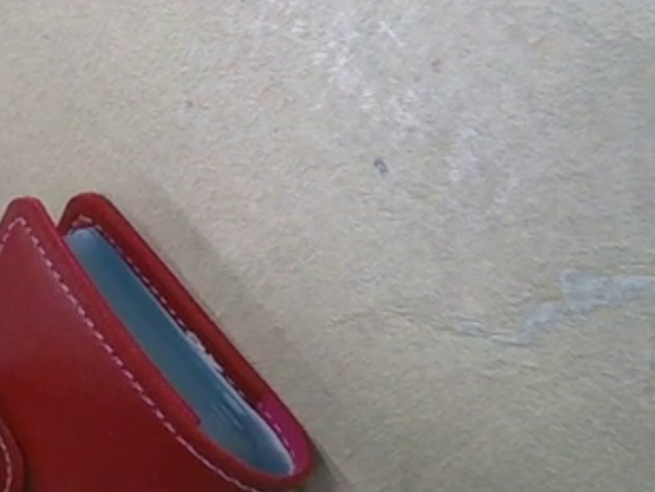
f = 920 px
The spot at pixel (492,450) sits 14.1 centimeters from the camera.
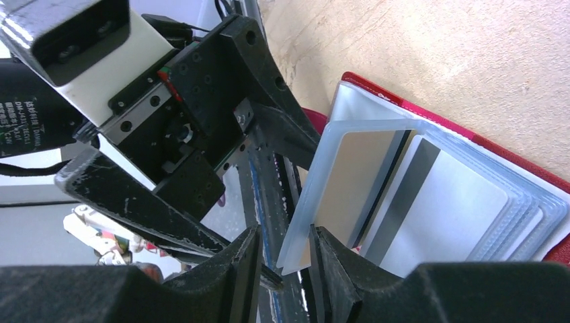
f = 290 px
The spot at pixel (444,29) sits 14.6 centimeters from the camera.
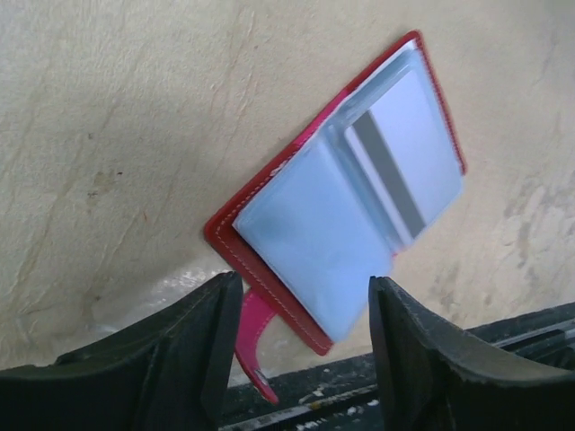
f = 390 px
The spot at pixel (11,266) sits 13.4 centimeters from the camera.
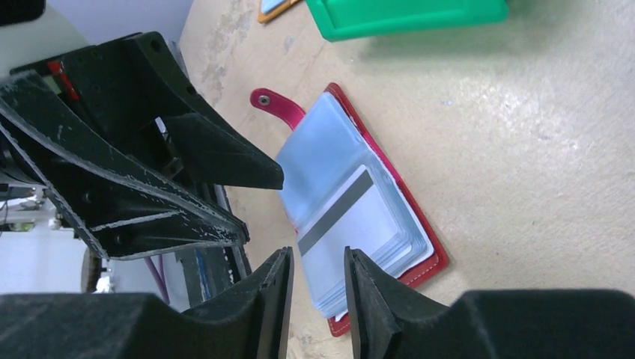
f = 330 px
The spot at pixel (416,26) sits 17.0 centimeters from the camera.
